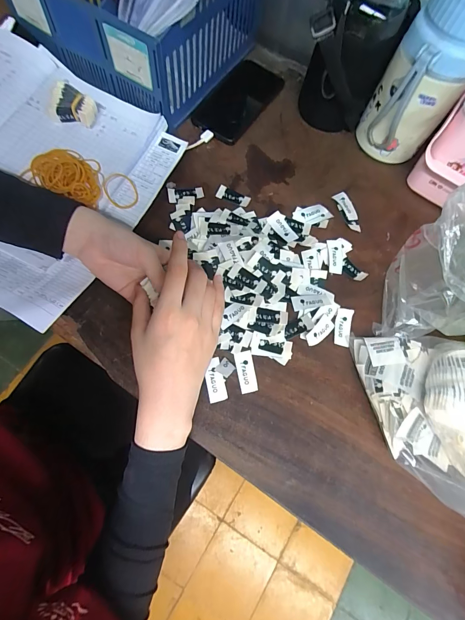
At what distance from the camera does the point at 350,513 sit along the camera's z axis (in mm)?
324

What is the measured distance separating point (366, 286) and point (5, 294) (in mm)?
409

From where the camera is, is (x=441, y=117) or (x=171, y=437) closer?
(x=171, y=437)

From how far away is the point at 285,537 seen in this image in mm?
918

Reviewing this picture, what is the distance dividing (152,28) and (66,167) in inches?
7.08

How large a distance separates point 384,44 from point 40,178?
1.414 ft

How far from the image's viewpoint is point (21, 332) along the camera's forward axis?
105.8 centimetres

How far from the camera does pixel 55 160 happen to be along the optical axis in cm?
37.7

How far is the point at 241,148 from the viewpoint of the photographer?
458 mm

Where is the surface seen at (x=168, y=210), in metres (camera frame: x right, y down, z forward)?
(-0.084, -0.130, 0.416)

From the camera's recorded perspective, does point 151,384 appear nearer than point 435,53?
Yes

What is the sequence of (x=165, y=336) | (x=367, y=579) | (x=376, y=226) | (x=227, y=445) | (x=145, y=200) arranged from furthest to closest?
(x=367, y=579) > (x=376, y=226) > (x=145, y=200) > (x=227, y=445) > (x=165, y=336)

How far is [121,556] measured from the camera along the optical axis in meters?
0.29

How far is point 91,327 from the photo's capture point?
0.36 m

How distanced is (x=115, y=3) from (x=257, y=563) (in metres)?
1.21

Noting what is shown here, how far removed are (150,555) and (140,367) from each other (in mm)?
173

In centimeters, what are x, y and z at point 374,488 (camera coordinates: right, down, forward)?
(14.9, 18.7, 33.4)

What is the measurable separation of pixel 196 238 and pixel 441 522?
41.1 cm

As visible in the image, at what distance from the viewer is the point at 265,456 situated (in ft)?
1.10

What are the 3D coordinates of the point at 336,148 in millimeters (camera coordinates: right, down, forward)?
(155, -242, 475)

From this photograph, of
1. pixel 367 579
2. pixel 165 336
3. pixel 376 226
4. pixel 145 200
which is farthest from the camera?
pixel 367 579

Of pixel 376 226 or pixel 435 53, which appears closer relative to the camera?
pixel 435 53

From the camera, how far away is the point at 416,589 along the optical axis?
12.01 inches
